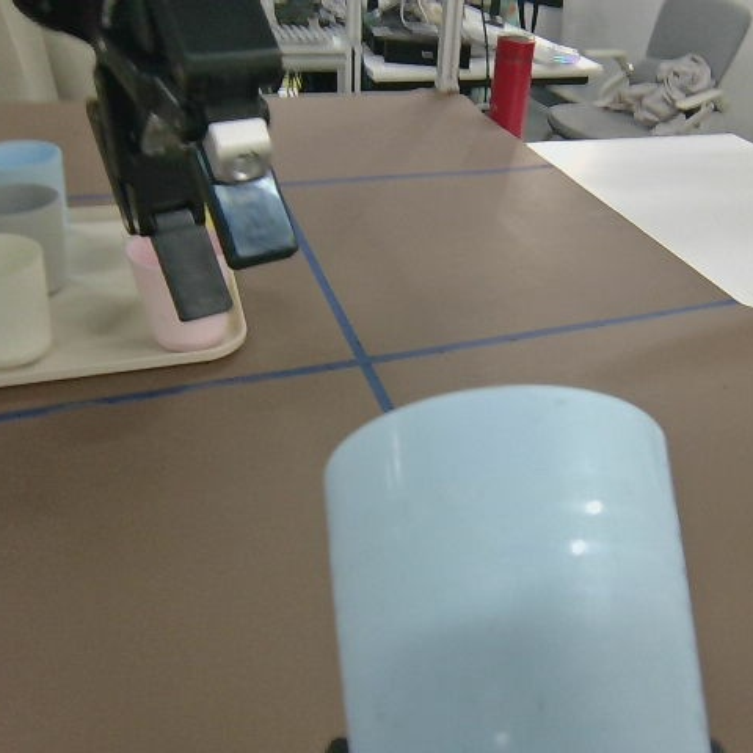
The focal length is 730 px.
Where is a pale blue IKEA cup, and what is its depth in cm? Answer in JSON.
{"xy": [510, 568], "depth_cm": 10.1}
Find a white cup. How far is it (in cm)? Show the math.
Position in the image: (5, 322)
Edges: (4, 234), (4, 367)
Size in the image = 367 − 234 = 133 px
Physical size ≈ 10.2 cm
Distance from the camera = focal length × physical size ÷ size in the image = 730 × 10.2 ÷ 133 = 56.0 cm
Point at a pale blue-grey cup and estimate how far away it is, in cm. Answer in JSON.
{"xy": [25, 160], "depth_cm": 68.5}
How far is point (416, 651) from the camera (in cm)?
10.3
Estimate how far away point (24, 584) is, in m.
0.40
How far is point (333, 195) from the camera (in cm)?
88.4
